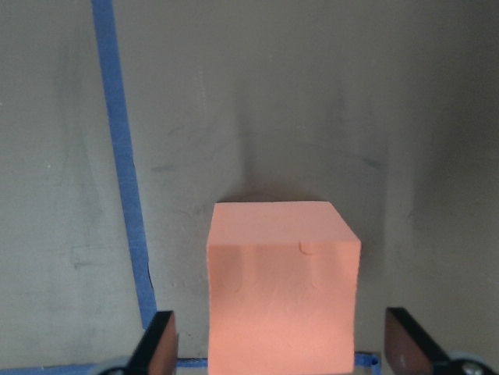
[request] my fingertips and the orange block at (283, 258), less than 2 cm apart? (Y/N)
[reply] N
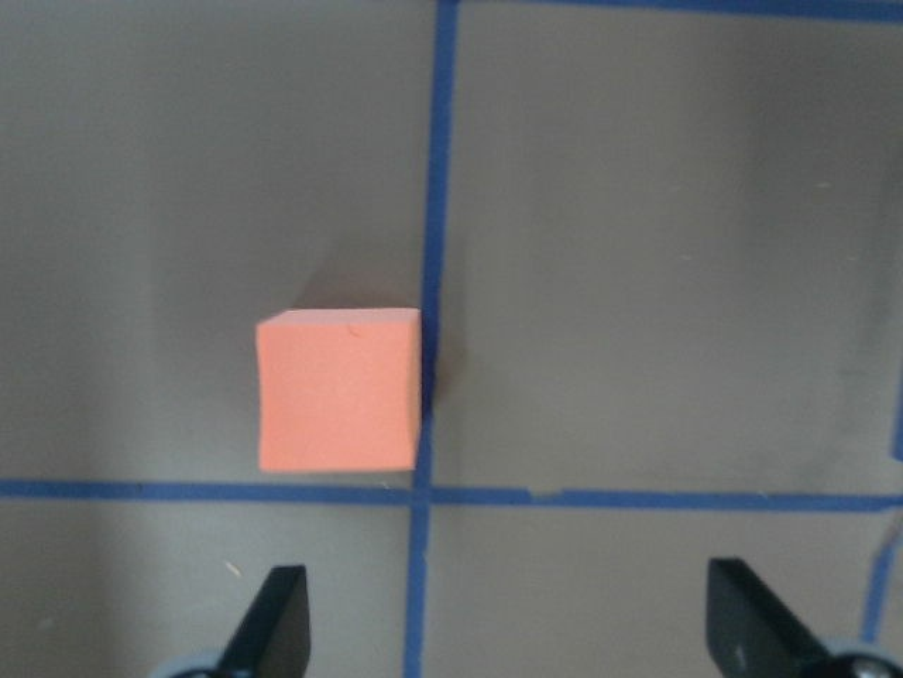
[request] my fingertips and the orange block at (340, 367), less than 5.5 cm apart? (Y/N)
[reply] N
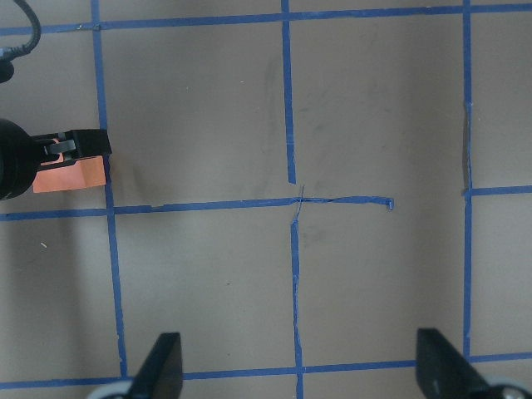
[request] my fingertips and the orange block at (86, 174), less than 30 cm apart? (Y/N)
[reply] N
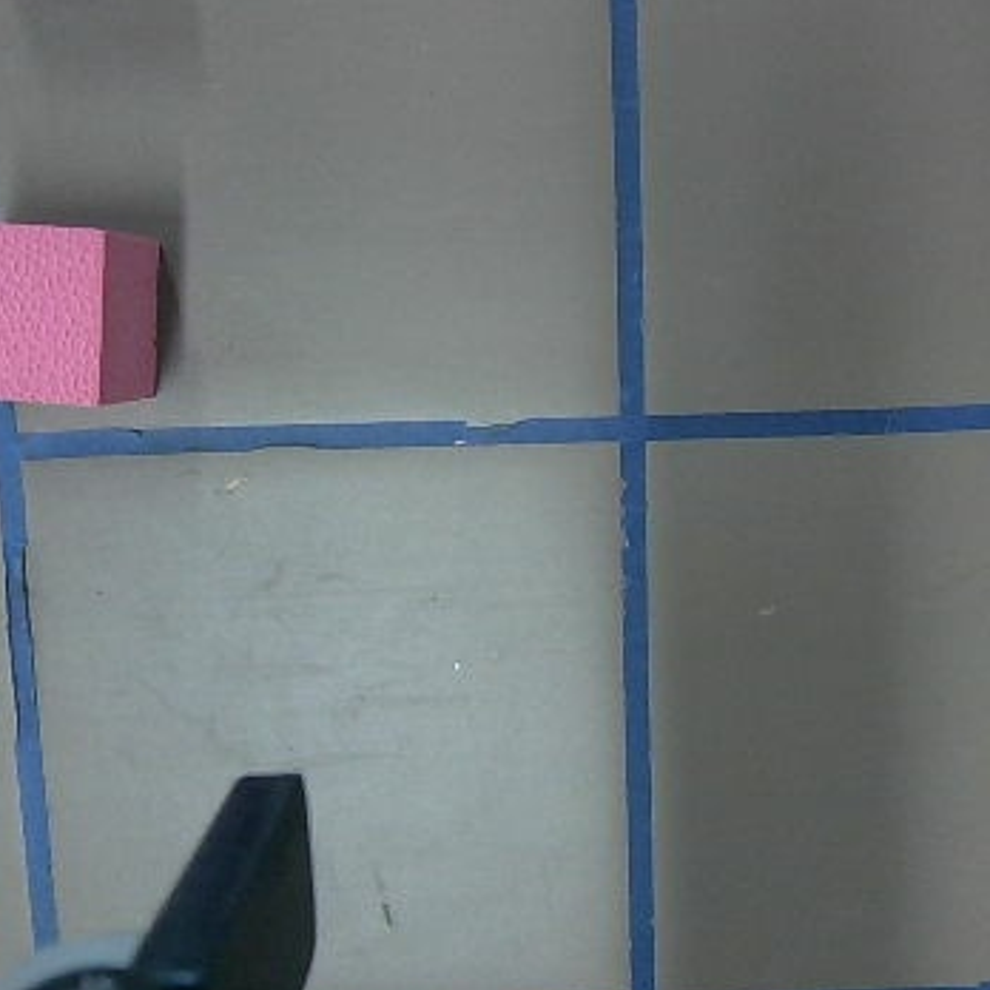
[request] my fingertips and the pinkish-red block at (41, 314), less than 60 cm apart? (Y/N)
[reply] Y
